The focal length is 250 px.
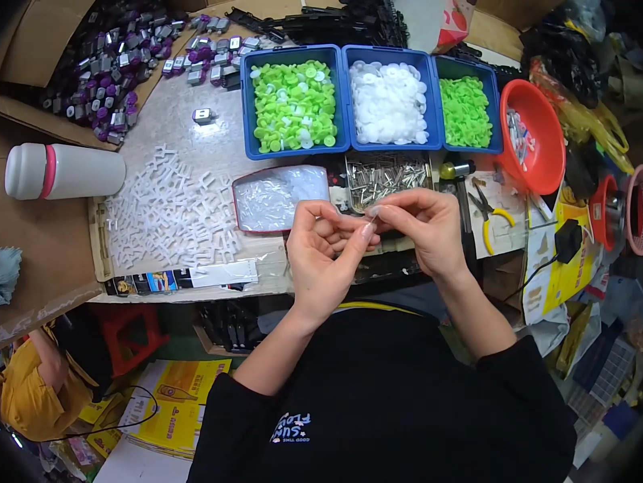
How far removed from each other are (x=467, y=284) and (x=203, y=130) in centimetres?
39.0

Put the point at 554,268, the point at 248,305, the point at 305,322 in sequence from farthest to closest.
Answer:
the point at 248,305, the point at 554,268, the point at 305,322

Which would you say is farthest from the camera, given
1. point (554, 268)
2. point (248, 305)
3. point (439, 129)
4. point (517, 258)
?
point (248, 305)

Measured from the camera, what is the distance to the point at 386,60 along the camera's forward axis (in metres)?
0.250

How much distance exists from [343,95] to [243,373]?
364mm

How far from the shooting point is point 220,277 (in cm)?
32.3

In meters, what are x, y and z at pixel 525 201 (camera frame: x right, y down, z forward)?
(0.380, -0.072, 0.338)

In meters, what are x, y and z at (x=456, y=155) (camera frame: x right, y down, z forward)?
(0.208, -0.132, 0.323)

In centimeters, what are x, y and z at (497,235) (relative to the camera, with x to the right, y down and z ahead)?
(30.9, -0.9, 35.2)

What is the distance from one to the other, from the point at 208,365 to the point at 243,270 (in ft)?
3.387

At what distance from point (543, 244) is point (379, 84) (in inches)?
17.46

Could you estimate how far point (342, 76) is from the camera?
0.790 feet

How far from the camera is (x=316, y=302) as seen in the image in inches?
8.82

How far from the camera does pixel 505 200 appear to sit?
340 millimetres

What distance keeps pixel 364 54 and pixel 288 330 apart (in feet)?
1.117

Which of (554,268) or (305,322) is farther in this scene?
(554,268)

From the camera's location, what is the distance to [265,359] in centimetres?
26.4

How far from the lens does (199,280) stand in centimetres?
32.2

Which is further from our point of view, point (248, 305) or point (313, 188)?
point (248, 305)

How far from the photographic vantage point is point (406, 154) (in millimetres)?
305

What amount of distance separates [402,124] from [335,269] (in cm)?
20.0

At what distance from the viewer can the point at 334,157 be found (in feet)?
1.040

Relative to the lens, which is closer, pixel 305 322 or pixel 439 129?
pixel 305 322
